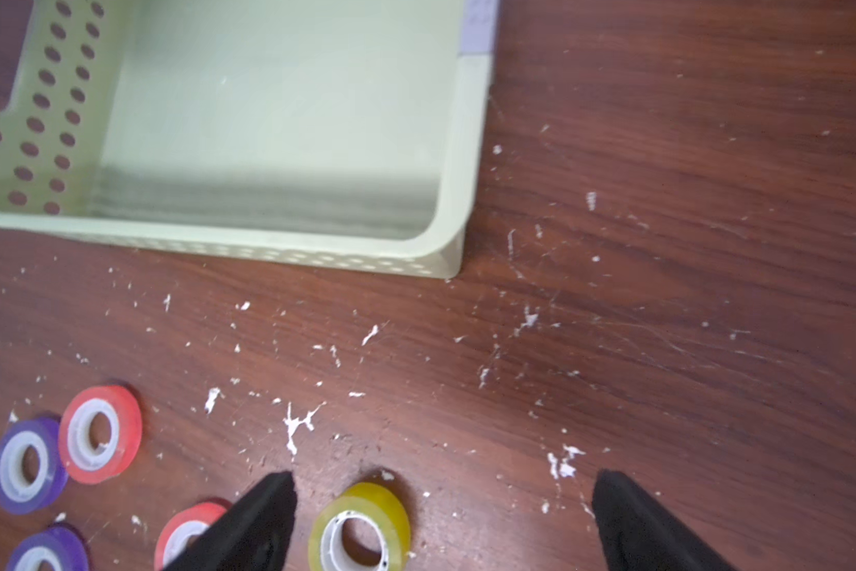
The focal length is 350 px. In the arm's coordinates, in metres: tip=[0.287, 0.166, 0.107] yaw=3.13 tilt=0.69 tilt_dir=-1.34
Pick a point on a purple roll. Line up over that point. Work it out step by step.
Purple roll: at (20, 495)
Going straight down, the gripper lands at: (474, 438)
Gap right in the image ~ -0.289 m
Gap up in the image ~ -0.041 m
Image right, in the arm's axes = (cos(yaw), sin(yaw)) = (cos(3.13), sin(3.13)) = (-1.000, 0.012)
Image up, in the arm's axes = (-sin(yaw), cos(yaw)) = (-0.012, -1.000)
Move = gap right * image right + gap up * image up = -0.289 * (-1.000, 0.012) + (-0.041) * (-0.012, -1.000) = (0.289, 0.038) m
New position = tip + move = (0.287, 0.166) + (0.289, 0.038) = (0.576, 0.204) m
Distance to move = sqrt(0.289**2 + 0.038**2) = 0.291 m
Lined up already (within 0.02 m)? 0.291 >= 0.02, so no
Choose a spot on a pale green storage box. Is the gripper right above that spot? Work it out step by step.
Pale green storage box: at (240, 121)
Going straight down, the gripper lands at: (474, 438)
Gap right in the image ~ -0.156 m
Gap up in the image ~ 0.189 m
Image right, in the arm's axes = (cos(yaw), sin(yaw)) = (cos(3.13), sin(3.13)) = (-1.000, 0.012)
Image up, in the arm's axes = (-sin(yaw), cos(yaw)) = (-0.012, -1.000)
Move = gap right * image right + gap up * image up = -0.156 * (-1.000, 0.012) + 0.189 * (-0.012, -1.000) = (0.154, -0.191) m
New position = tip + move = (0.287, 0.166) + (0.154, -0.191) = (0.441, -0.025) m
Distance to move = sqrt(0.154**2 + (-0.191)**2) = 0.245 m
Lined up (within 0.02 m)? 0.245 >= 0.02, so no
